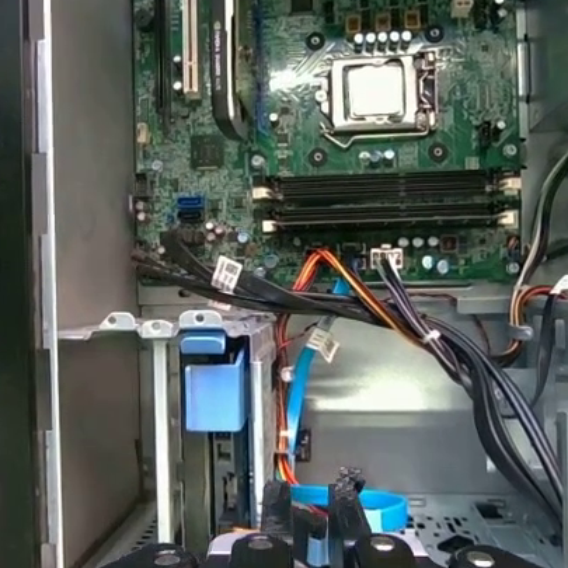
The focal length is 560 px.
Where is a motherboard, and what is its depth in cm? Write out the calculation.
Pixel: (327, 103)
Edge pixels: (136, 115), (518, 115)
Apparent span = 518 - 136 = 382 px
Physical span ≈ 24.5 cm
Depth = focal length × physical span / apparent span = 560 × 24.5 / 382 = 35.9 cm
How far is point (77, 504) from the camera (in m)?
0.271
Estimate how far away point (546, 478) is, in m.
0.242
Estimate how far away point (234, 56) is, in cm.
29.2
